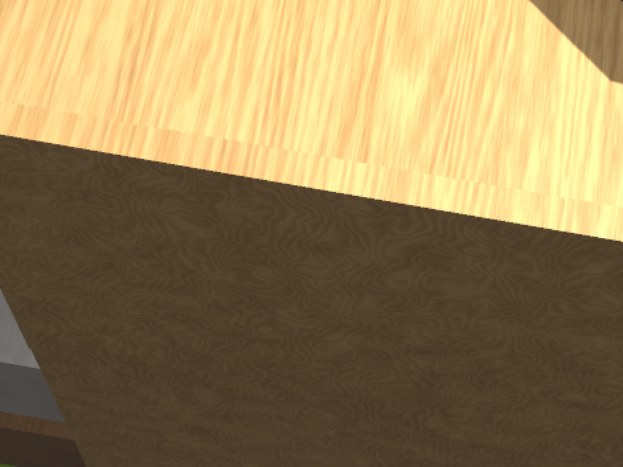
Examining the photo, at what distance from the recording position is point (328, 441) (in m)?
0.512

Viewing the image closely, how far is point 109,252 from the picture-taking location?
0.383m

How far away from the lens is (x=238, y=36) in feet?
1.129

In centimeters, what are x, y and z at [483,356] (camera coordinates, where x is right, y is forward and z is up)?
(5.3, 40.4, -3.8)

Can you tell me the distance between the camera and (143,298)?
16.17 inches

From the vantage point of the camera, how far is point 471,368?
0.415 meters

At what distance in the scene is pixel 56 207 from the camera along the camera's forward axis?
1.187 feet

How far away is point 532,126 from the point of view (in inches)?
13.19

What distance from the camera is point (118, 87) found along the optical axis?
13.25 inches

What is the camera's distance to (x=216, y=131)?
1.088 ft
